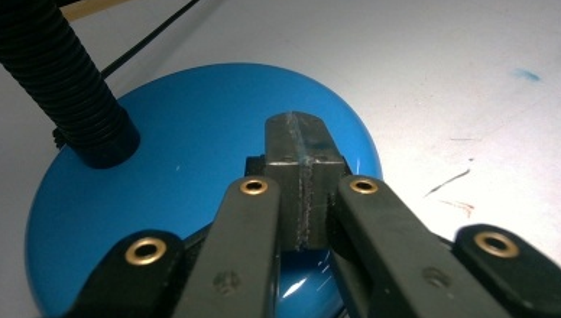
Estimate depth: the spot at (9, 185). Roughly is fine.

15cm.

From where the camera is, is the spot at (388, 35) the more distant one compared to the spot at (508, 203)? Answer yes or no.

Yes.

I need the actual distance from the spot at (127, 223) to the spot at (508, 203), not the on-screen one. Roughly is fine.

14cm.

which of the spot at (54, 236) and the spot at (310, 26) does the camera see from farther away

The spot at (310, 26).

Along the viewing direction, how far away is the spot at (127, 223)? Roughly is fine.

11cm.

